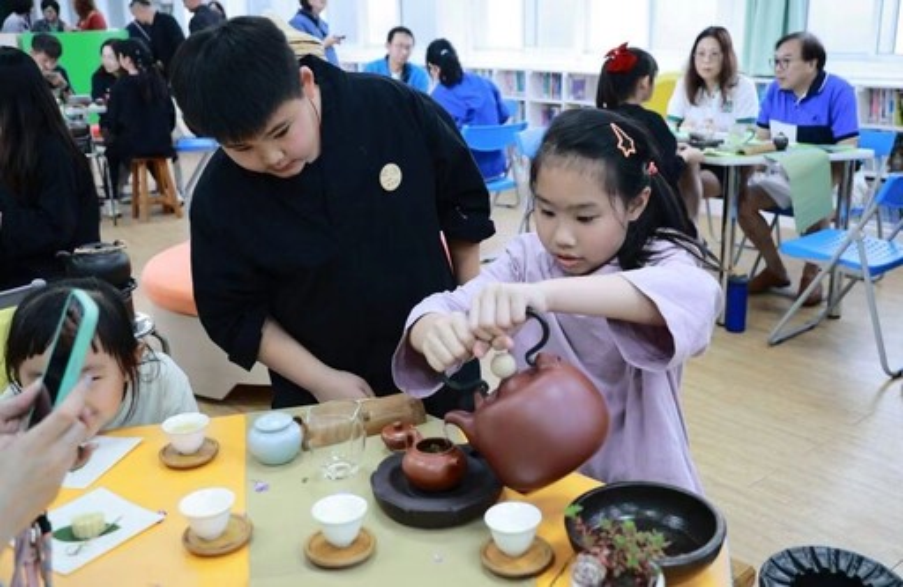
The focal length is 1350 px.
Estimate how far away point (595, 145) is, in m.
1.892
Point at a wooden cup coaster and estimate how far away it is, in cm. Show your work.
Location: (223, 542)
Edge pixels: (186, 549), (253, 527)
Span in the image = sqrt((253 - 186)**2 + (549 - 527)**2) = 71 px
True span ~ 9.0 cm
Distance from the camera = focal length * true span / span in the image = 1350 * 9.0 / 71 = 171.1 cm
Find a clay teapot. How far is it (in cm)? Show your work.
Location: (537, 422)
Edge pixels: (484, 455), (593, 385)
Span in the image = sqrt((593 - 484)**2 + (455 - 385)**2) = 130 px
True span ~ 16.5 cm
Distance from the camera = focal length * true span / span in the image = 1350 * 16.5 / 130 = 171.3 cm
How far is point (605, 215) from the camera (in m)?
1.896
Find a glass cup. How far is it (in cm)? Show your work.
Location: (335, 438)
Edge pixels: (334, 402), (337, 478)
Span in the image = sqrt((337 - 334)**2 + (478 - 402)**2) = 76 px
True span ~ 11.2 cm
Distance from the camera = focal length * true span / span in the image = 1350 * 11.2 / 76 = 198.9 cm
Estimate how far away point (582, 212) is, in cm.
189.0
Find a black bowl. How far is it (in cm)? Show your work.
Location: (658, 515)
Edge pixels: (577, 497), (723, 540)
Span in the image = sqrt((723 - 577)**2 + (540 - 497)**2) = 152 px
True span ~ 19.5 cm
Distance from the camera = focal length * true span / span in the image = 1350 * 19.5 / 152 = 173.2 cm
